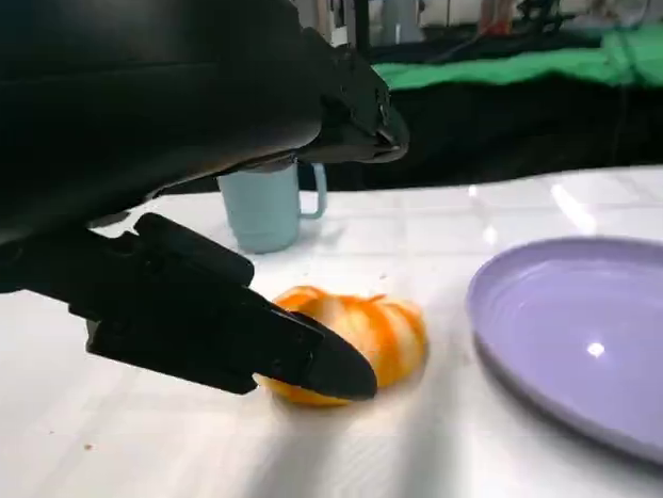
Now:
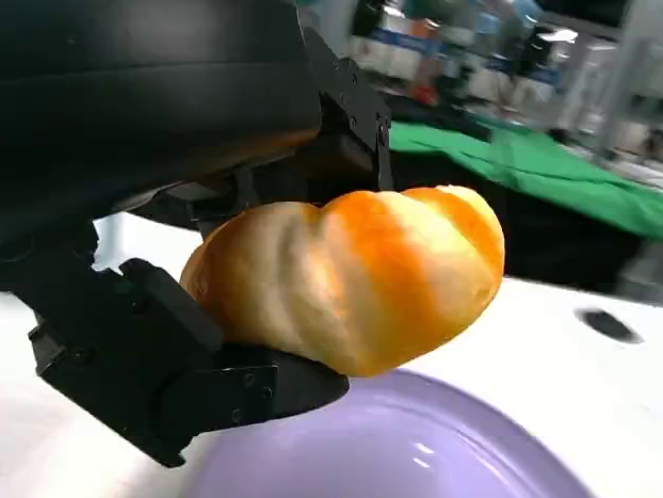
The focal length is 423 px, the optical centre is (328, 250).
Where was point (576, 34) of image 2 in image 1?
out of view
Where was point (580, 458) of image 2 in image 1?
out of view
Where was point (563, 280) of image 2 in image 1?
out of view
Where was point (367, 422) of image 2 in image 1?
[569, 282]
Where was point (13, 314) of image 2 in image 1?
[270, 263]
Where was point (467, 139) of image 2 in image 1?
[575, 51]
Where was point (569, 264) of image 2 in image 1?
out of view
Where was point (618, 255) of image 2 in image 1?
out of view
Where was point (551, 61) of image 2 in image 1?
out of view
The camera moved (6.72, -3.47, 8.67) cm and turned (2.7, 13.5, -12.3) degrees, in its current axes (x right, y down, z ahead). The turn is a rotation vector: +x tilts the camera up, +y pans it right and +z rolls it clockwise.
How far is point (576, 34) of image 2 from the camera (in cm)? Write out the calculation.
Same point in image 1: out of view, so can't triangulate
Estimated depth ≈ 538.3 cm
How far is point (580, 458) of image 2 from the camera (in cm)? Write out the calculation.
Same point in image 1: out of view, so can't triangulate
Estimated depth ≈ 27.2 cm
